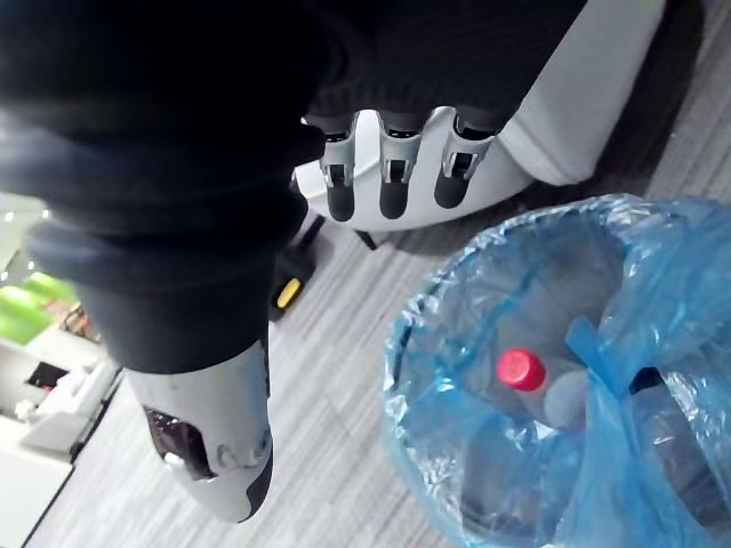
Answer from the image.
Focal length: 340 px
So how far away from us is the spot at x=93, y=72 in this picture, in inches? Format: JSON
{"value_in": 1.4}
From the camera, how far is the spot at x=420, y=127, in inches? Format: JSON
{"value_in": 4.6}
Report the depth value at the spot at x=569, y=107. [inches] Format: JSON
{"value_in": 14.5}
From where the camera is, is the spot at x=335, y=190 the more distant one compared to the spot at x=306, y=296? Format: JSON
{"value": false}
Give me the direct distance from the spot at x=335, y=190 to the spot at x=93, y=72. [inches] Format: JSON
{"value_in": 5.7}
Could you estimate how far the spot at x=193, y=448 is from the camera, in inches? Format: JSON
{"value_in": 3.2}
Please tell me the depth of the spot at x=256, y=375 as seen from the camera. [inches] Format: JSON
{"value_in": 2.9}
